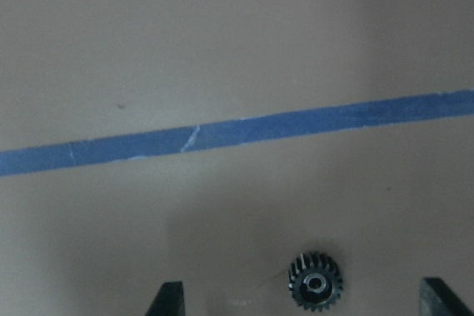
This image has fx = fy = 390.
Q1. How much distance separates the camera from the gear? Roughly is fine. Tell me briefly.
A1. 16 cm.

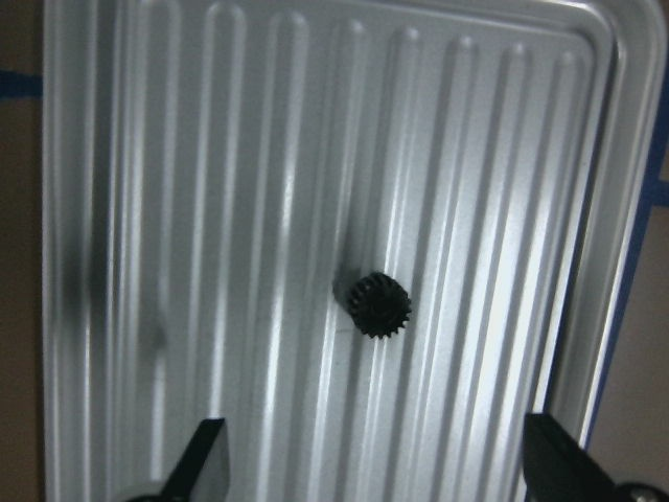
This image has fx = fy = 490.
Q2. How much distance separates the camera from the gear? Roughly is fine. Tell me briefly.
A2. 17 cm.

